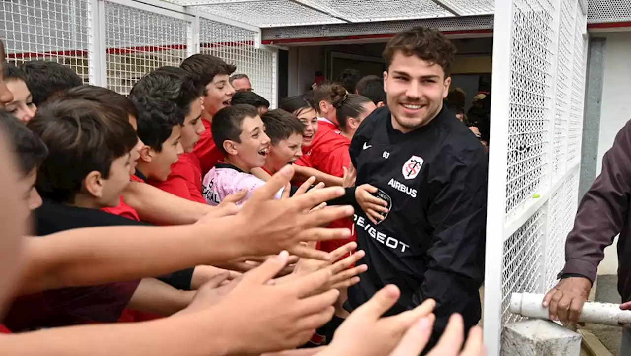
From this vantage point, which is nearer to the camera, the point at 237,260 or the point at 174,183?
the point at 237,260

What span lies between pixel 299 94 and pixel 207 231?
4814 mm

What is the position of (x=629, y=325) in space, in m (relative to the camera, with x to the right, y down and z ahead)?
(0.97, 0.46, 1.57)

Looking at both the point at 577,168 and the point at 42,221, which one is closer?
the point at 42,221

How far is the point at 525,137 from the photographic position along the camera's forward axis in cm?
204

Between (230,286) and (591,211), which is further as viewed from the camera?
(591,211)

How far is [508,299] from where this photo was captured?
1.88 m

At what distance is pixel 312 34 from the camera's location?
185 inches

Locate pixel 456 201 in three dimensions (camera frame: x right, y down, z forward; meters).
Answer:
(0.49, 0.08, 1.75)

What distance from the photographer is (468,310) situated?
1.82m

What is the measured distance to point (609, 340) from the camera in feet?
12.2

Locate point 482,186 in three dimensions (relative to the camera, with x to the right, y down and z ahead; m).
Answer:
(0.59, 0.03, 1.79)

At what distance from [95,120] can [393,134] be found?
1132mm

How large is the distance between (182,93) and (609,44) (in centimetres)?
405

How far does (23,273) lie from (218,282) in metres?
0.41

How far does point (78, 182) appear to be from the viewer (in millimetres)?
1392

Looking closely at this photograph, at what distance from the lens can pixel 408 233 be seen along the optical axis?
6.22ft

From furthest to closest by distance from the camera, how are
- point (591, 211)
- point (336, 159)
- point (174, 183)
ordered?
1. point (336, 159)
2. point (174, 183)
3. point (591, 211)

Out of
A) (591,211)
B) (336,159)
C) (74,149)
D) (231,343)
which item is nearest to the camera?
(231,343)

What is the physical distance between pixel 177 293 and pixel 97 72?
7.03 ft

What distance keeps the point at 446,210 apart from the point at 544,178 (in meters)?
1.14

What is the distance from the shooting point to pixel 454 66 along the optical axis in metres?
7.36

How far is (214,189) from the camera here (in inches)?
101
